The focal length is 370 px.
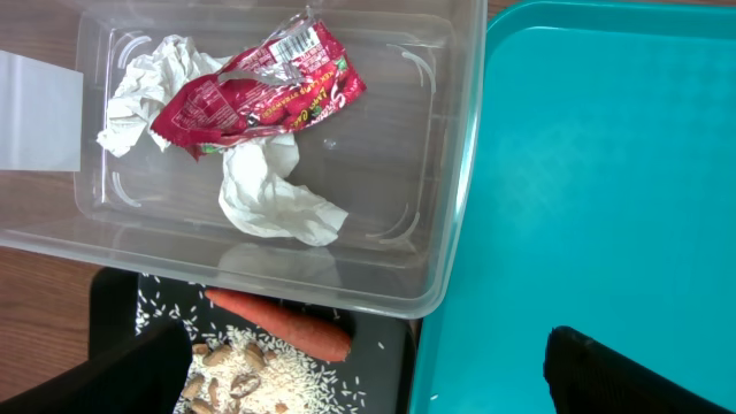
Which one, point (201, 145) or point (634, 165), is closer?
point (201, 145)

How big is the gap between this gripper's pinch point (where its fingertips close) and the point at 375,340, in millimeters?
228

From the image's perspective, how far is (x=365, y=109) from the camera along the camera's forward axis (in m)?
0.294

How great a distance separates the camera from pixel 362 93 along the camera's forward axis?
0.293 m

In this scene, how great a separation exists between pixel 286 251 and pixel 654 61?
0.988 ft

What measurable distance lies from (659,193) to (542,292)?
0.356 ft

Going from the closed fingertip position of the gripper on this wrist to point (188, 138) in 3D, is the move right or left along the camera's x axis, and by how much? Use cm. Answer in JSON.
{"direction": "left", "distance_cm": 11.4}

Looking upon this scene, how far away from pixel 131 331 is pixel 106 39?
262mm

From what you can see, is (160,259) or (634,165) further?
(634,165)

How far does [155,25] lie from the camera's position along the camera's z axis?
311mm

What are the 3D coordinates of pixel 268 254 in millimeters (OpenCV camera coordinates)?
(-77, 35, 286)

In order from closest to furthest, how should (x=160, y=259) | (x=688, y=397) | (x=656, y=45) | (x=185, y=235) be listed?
(x=688, y=397) → (x=160, y=259) → (x=656, y=45) → (x=185, y=235)

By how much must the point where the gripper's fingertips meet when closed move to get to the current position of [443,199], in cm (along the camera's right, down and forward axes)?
(4.1, -3.8, 10.6)

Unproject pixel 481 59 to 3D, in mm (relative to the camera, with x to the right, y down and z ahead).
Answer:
(54, -72, 179)

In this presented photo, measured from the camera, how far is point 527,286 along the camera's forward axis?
0.287m

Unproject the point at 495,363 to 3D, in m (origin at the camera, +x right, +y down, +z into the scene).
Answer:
(0.100, 0.124, 0.296)

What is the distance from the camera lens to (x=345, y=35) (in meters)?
0.289

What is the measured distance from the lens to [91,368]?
0.218ft

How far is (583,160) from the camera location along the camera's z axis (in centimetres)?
27.3

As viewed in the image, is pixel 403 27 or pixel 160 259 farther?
pixel 403 27

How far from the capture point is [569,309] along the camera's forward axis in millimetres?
283

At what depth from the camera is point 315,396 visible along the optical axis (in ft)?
1.057

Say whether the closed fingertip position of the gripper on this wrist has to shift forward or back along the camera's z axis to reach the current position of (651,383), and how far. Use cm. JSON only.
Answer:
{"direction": "back", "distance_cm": 3.0}

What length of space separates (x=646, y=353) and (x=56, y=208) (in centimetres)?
47.7

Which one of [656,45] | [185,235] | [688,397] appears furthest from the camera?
[185,235]

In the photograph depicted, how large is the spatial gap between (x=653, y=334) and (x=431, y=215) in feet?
0.607

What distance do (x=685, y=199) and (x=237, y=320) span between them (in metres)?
0.363
